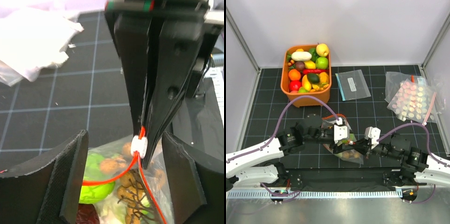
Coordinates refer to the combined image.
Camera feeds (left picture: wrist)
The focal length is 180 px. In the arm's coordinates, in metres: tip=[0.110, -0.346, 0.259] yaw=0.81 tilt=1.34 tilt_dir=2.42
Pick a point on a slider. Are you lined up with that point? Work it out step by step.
Slider: pixel (139, 145)
Spot straight below the gripper: (147, 175)
Error right in the image ≈ 0.012 m, after correcting for the viewing angle (in raw pixels, the point is left of the landing spot)
Error up in the image ≈ -0.009 m, after correcting for the viewing angle (in raw pixels, the point is above the landing spot)
Image right, in the arm's axes = (cos(yaw), sin(yaw)) = (cos(0.81), sin(0.81)) = (0.689, 0.724)
Image up, in the arm's axes = (-sin(yaw), cos(yaw)) = (-0.724, 0.689)
Move = error right × image right + error up × image up = 0.012 × (0.689, 0.724) + (-0.009) × (-0.724, 0.689) = (0.015, 0.002) m
Target = tip + move = (0.110, -0.346) + (0.015, 0.002) = (0.125, -0.344) m
Length of the move = √(0.015² + 0.002²) = 0.015 m
Lined up (within 0.02 m)? 0.015 < 0.02, so yes
